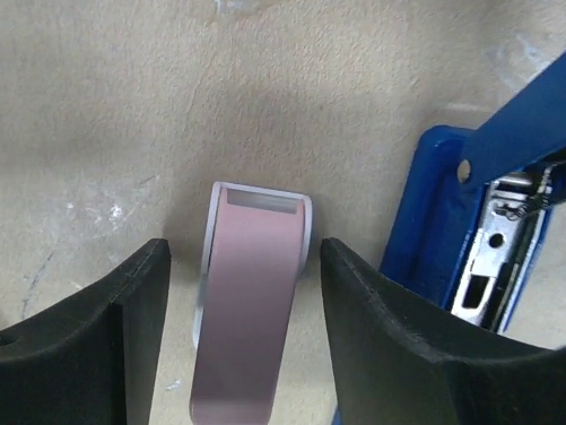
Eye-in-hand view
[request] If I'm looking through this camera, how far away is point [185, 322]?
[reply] Estimated at 16.4 cm.
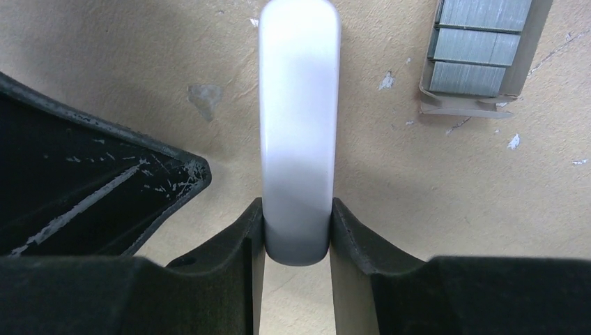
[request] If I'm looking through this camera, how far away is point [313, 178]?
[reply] Estimated at 11.3 cm.
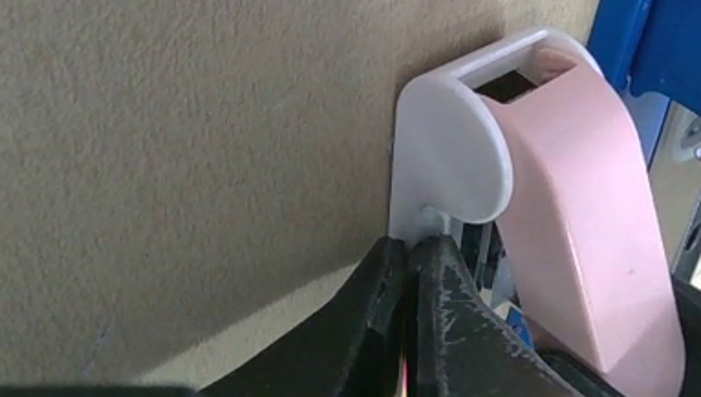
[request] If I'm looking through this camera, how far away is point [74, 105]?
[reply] Estimated at 9.7 cm.
